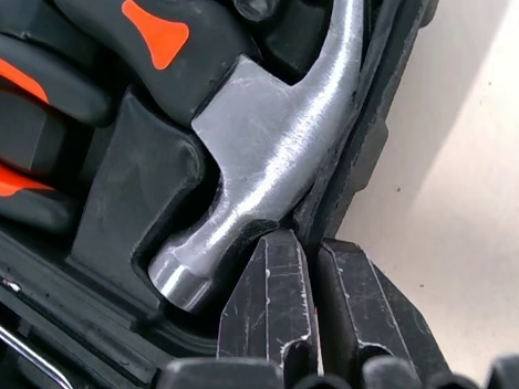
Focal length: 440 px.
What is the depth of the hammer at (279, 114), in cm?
10.4
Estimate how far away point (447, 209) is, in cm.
12.1
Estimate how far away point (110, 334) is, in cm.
11.8
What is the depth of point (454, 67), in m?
0.12
